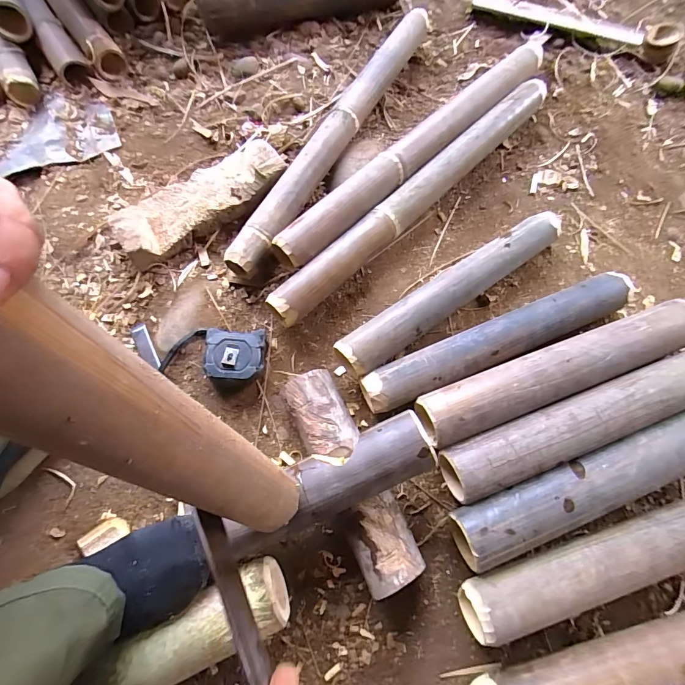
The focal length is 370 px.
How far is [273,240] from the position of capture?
0.538 meters

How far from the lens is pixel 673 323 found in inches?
19.64

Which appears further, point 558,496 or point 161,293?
point 161,293

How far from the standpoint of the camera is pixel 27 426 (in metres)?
0.149

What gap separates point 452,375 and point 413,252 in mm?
232

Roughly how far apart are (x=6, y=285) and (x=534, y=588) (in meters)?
0.508

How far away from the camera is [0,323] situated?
125 mm

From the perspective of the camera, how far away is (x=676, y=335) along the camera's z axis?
497mm

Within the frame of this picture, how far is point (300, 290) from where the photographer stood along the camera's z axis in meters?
0.520

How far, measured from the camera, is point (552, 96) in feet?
2.414

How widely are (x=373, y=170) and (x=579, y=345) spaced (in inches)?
15.53

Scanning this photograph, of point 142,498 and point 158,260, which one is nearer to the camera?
point 142,498

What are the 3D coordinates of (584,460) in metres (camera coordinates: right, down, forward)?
(0.296, 0.145, 0.451)

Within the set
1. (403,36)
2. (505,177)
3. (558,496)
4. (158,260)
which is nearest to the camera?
(558,496)

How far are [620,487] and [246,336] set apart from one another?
50.4cm

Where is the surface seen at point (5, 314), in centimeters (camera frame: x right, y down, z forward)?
(-11.5, -1.0, 12.6)

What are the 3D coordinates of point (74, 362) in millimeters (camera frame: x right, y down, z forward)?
(-108, 8, 149)

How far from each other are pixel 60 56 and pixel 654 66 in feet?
3.785

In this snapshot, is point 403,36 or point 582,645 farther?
point 403,36

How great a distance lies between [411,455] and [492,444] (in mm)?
120

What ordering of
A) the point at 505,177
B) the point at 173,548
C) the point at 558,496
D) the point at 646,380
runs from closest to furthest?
the point at 173,548 < the point at 558,496 < the point at 646,380 < the point at 505,177

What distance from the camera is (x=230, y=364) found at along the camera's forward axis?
0.510m

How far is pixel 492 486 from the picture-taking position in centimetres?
43.2
